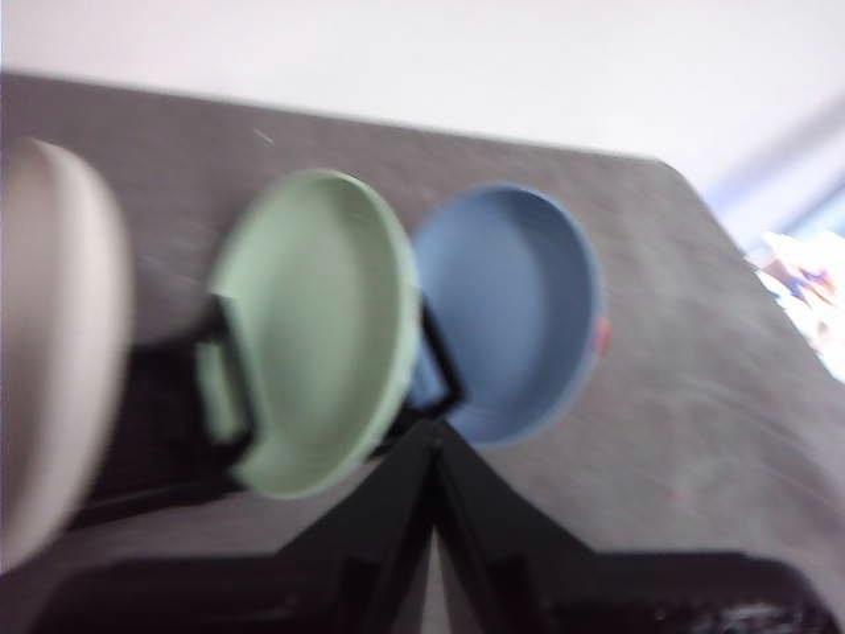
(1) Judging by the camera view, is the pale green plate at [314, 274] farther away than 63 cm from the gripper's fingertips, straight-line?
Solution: no
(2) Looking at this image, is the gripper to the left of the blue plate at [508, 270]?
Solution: yes
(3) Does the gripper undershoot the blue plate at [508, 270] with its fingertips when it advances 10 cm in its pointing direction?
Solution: yes
